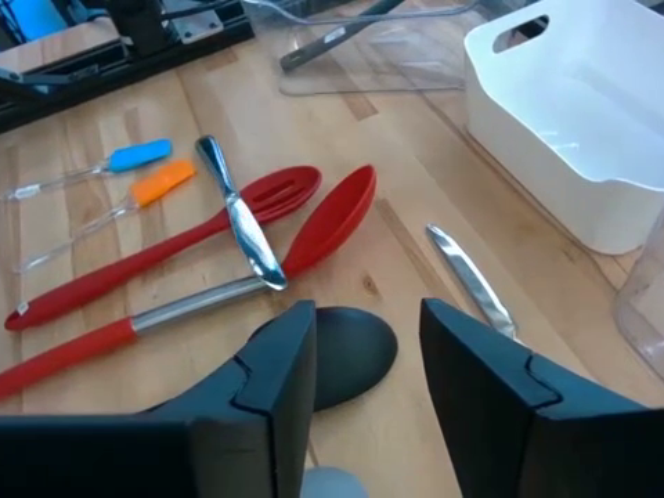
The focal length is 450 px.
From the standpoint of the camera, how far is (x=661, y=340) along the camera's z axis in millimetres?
278

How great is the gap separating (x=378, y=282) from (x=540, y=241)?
0.404 ft

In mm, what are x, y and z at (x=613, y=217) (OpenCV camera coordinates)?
(178, -20, 281)

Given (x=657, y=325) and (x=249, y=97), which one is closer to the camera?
(x=657, y=325)

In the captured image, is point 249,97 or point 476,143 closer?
point 476,143

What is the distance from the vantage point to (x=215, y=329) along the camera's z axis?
1.070ft

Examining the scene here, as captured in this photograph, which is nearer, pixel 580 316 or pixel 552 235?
pixel 580 316

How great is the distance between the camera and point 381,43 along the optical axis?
493 mm

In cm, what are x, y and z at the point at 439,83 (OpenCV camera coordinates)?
(10.6, -16.3, 44.2)

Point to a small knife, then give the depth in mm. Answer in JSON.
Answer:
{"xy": [468, 282], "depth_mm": 317}

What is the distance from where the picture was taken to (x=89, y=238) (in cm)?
39.3

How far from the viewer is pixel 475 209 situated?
1.159ft

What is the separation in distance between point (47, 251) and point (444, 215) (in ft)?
1.12

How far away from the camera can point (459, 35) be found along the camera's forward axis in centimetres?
48.2

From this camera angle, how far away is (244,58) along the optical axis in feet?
1.69

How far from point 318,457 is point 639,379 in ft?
0.65

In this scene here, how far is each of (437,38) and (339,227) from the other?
30.0 cm

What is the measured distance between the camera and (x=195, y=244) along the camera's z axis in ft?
1.19
